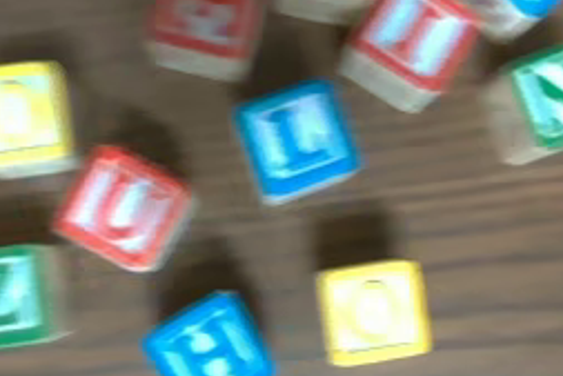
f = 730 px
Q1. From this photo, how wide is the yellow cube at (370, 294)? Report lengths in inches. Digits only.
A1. 1.3

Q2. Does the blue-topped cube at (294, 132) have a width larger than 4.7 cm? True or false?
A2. False

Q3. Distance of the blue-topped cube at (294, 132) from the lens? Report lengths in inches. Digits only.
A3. 8.9

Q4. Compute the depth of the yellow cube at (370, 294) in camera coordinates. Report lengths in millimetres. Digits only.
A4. 227

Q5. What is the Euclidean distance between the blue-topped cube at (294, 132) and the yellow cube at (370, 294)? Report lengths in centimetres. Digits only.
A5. 5.6

